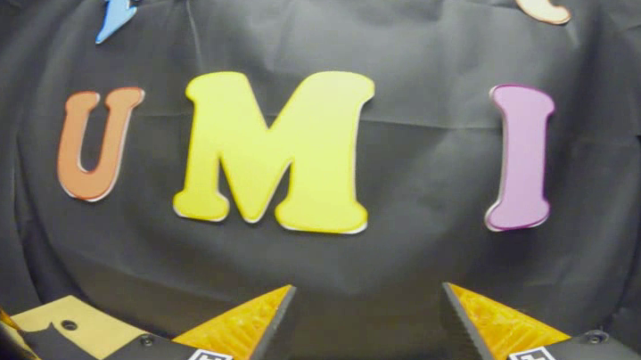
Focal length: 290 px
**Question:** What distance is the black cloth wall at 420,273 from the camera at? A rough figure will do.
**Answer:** From where the picture was taken, the black cloth wall at 420,273 is about 49 centimetres away.

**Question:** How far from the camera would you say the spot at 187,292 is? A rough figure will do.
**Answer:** The z-distance from the camera to the spot at 187,292 is 56 centimetres.

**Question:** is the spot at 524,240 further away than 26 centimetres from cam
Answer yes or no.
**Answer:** Yes

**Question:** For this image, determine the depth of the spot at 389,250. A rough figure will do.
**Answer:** The spot at 389,250 is at a depth of 49 centimetres.

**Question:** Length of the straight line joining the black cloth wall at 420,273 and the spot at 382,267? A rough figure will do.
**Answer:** A straight line from the black cloth wall at 420,273 to the spot at 382,267 would be 7 centimetres long.

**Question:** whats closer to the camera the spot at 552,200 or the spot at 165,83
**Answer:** Looking at the spot at 552,200 and the spot at 165,83, what sits nearer the lens is the spot at 552,200.

